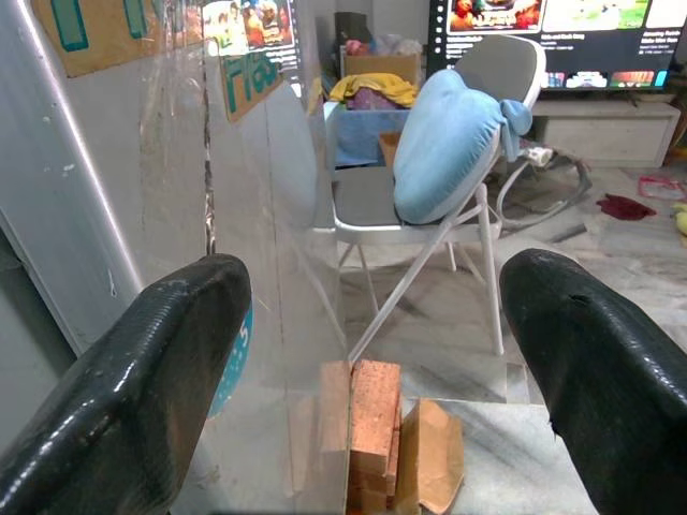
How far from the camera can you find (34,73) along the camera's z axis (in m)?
0.11

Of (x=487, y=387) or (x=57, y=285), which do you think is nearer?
(x=57, y=285)

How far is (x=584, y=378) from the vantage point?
70 mm

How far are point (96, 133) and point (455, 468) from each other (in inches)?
36.56

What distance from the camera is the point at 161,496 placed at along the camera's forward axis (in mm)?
65

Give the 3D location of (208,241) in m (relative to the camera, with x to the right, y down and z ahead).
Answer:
(-0.054, -0.005, 0.170)

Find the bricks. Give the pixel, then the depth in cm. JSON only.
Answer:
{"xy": [369, 430], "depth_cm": 77.3}

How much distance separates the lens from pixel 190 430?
0.07 meters

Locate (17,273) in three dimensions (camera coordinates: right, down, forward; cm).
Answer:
(-9.8, 0.5, 13.0)

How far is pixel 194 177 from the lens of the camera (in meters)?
0.17

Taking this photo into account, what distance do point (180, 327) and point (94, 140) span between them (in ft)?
0.25

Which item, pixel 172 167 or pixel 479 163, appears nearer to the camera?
pixel 172 167

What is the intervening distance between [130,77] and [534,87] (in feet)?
2.74

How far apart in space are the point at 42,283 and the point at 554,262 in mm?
137

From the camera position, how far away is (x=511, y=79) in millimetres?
875

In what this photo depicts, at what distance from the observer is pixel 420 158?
0.94 m

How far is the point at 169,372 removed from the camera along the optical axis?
0.06 metres

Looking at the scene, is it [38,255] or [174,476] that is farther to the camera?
[38,255]
